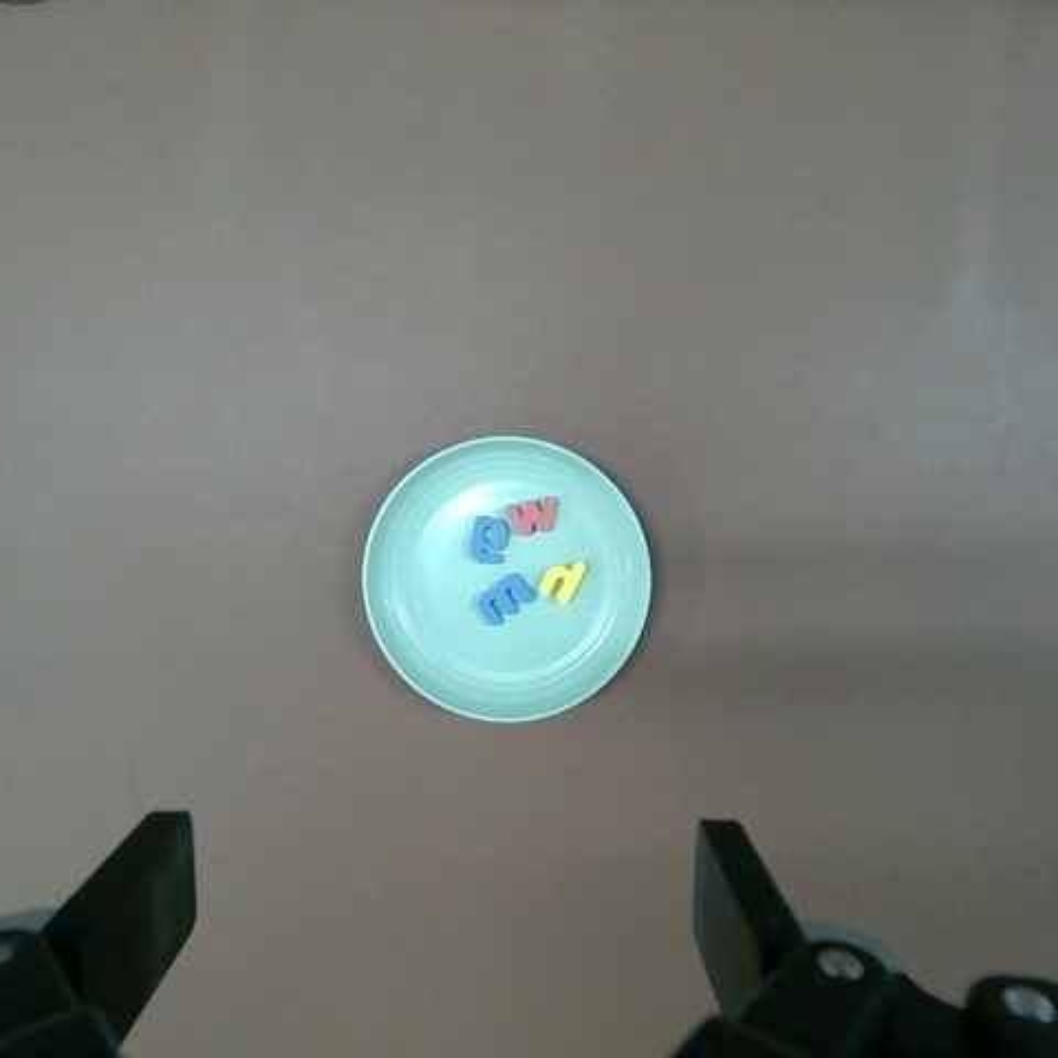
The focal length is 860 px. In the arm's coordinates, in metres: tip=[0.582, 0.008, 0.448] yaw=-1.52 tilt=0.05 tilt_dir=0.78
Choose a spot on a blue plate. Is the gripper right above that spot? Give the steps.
Blue plate: at (505, 567)
Going straight down, the gripper lands at: (510, 595)
Error right in the picture ≈ -0.002 m
Error up in the picture ≈ 0.020 m
Picture right, in the arm's axes = (cos(yaw), sin(yaw)) = (cos(-1.52), sin(-1.52)) = (0.051, -0.999)
Picture up, in the arm's axes = (-sin(yaw), cos(yaw)) = (0.999, 0.051)
Move = error right × picture right + error up × picture up = -0.002 × (0.051, -0.999) + 0.020 × (0.999, 0.051) = (0.020, 0.003) m
Target = tip + move = (0.582, 0.008) + (0.020, 0.003) = (0.602, 0.011) m
Length of the move = √(0.020² + 0.003²) = 0.02022 m
Lined up (within 0.02 m)? 0.02022 ≥ 0.02, so no
